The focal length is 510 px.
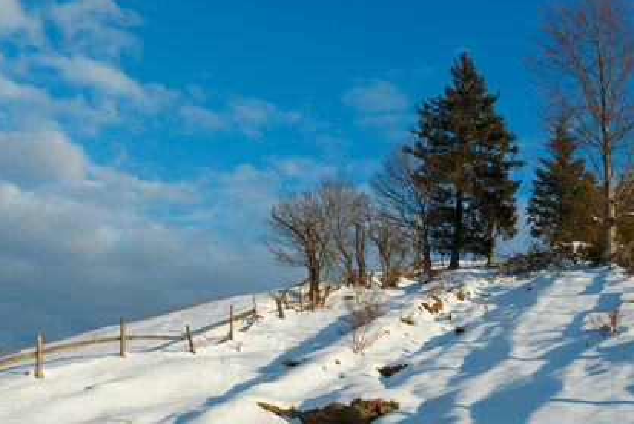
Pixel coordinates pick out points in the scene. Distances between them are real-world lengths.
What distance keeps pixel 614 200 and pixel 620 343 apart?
12.9m

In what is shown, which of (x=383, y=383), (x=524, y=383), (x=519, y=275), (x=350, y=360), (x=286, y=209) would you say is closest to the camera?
(x=524, y=383)

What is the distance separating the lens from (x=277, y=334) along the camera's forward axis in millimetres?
21826

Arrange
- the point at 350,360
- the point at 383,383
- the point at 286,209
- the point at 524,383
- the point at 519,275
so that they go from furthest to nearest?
the point at 286,209 > the point at 519,275 > the point at 350,360 > the point at 383,383 > the point at 524,383

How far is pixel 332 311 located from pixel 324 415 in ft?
50.1

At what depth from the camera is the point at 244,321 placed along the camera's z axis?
2392cm

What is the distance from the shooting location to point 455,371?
11.8m

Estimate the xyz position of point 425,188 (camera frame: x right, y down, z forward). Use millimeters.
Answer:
(6941, -1489, 32014)

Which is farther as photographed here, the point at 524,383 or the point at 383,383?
the point at 383,383

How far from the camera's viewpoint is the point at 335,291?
30.3 m

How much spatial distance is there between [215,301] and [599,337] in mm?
26661

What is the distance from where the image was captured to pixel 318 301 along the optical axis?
90.1ft

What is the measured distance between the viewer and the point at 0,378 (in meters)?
15.0

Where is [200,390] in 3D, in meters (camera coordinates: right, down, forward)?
(-3.30, 5.11, 14.58)

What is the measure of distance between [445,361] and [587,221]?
17.6 meters

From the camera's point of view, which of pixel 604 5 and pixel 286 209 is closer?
pixel 604 5

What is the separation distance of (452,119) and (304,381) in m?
23.0

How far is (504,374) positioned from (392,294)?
17259 mm

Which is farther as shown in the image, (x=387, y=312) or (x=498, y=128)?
(x=498, y=128)

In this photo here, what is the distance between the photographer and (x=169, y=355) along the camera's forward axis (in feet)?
58.8

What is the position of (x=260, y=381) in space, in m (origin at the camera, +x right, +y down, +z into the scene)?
(-1.65, 4.99, 14.91)

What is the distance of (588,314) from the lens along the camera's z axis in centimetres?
1300

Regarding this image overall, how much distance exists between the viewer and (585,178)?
21.9 m
